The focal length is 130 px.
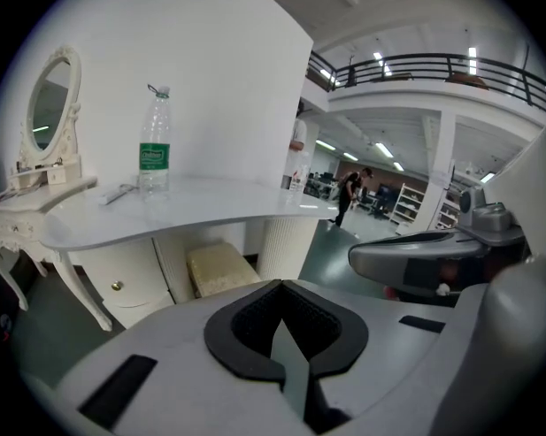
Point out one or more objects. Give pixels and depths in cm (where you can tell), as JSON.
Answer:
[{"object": "stool", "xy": [221, 267], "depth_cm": 59.6}, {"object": "oval mirror", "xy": [47, 105]}]

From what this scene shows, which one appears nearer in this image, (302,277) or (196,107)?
(196,107)

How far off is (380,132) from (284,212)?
14.244ft

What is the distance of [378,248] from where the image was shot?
0.092 m

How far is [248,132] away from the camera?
2.399 ft

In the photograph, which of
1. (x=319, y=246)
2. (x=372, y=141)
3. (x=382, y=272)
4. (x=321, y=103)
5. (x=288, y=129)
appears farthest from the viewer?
(x=372, y=141)

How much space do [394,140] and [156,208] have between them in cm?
496.2

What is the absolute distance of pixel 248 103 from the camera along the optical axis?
0.643m

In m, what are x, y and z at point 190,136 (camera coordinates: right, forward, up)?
(-0.452, 0.599, 0.441)

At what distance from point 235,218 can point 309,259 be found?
42.62 inches

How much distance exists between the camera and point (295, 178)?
1.895 feet

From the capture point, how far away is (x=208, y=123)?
0.608m

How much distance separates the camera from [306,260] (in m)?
1.224

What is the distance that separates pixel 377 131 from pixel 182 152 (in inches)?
175.54

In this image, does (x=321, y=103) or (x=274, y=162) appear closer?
(x=274, y=162)

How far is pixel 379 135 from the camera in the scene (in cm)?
288.9

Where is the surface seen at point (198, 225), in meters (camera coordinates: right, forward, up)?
(-0.171, 0.287, -0.017)

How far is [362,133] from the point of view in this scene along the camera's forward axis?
3168mm
